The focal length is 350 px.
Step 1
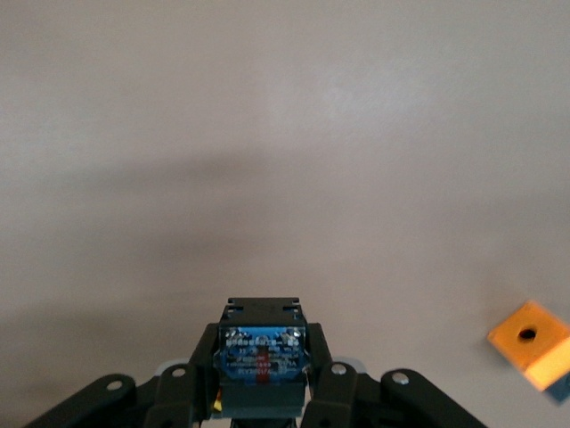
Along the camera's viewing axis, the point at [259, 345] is 0.13 m out.
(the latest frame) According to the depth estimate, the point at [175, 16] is 0.37 m from the camera.
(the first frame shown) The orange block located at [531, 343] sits 0.41 m from the camera.
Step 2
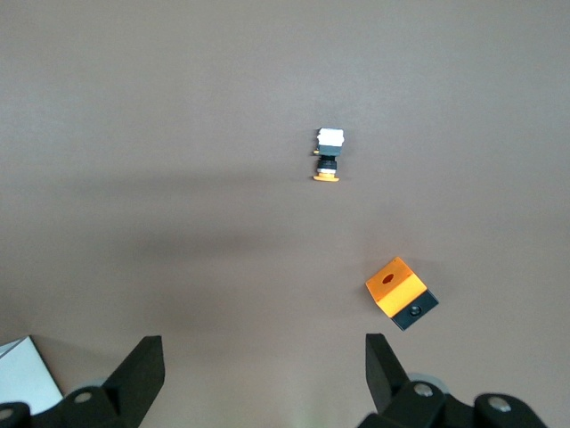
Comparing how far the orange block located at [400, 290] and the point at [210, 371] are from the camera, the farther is the point at [210, 371].
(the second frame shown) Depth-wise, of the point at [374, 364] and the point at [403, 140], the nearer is the point at [374, 364].
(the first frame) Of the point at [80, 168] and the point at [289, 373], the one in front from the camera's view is the point at [289, 373].
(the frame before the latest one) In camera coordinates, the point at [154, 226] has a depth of 0.43 m.
